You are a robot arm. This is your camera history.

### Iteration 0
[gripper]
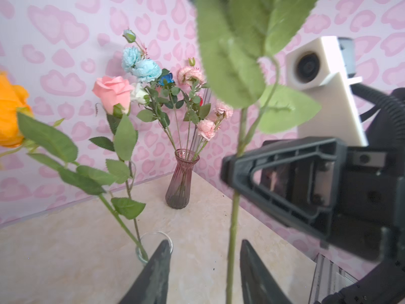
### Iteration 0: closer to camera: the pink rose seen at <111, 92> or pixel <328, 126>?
pixel <328, 126>


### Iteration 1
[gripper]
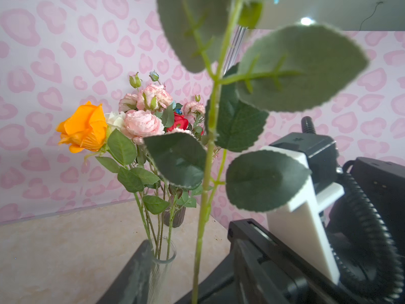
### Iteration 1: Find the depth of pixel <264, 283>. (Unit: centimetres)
~6.5 centimeters

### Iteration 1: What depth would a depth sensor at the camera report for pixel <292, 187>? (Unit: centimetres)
~9.3 centimeters

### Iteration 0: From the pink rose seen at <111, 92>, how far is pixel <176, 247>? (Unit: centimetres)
~47.4 centimeters

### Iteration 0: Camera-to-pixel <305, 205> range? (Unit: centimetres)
~11.8 centimeters

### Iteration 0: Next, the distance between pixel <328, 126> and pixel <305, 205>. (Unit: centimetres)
~6.7 centimeters

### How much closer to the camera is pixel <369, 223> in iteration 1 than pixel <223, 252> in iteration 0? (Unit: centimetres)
46.3 centimeters

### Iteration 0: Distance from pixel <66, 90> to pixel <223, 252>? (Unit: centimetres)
~66.9 centimeters

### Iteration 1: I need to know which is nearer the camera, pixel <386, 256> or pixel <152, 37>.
pixel <386, 256>

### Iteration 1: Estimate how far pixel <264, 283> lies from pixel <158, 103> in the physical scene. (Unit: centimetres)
~33.8 centimeters

